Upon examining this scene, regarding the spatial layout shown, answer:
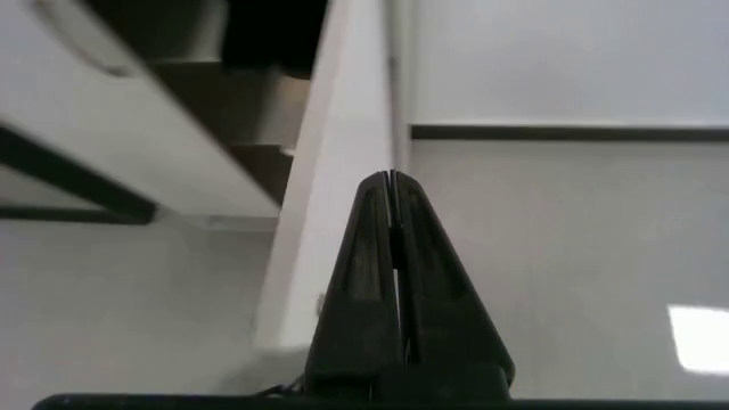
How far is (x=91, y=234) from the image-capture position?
4.126 feet

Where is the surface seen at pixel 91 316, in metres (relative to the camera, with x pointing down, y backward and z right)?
(0.355, -1.168, -0.860)

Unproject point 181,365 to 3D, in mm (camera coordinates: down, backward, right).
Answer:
(467, -1071, -526)

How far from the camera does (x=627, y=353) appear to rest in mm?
845

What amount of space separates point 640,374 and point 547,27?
781mm

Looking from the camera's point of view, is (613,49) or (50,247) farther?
(50,247)

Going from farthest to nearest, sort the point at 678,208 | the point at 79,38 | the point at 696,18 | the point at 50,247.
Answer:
the point at 50,247 > the point at 678,208 > the point at 696,18 > the point at 79,38

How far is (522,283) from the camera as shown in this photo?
3.083 ft

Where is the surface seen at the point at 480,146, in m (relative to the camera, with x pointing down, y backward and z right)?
(-0.163, -1.047, 0.329)

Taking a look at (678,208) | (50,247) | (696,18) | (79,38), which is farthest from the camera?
(50,247)

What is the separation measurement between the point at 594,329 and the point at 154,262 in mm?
1254

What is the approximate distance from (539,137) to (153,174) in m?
0.960

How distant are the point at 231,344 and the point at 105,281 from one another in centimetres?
50.2

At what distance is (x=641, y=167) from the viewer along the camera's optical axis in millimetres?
941

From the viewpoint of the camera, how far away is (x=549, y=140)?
1009mm

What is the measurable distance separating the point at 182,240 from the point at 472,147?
3.058 ft

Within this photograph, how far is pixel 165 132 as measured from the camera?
0.591m

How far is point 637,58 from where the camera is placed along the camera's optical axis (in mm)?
763

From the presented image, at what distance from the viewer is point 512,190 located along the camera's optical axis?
0.998m

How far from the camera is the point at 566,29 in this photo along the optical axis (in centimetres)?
72.5

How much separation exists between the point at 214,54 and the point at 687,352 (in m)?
1.111

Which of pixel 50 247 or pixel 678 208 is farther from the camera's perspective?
pixel 50 247

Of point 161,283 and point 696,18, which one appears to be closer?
point 696,18
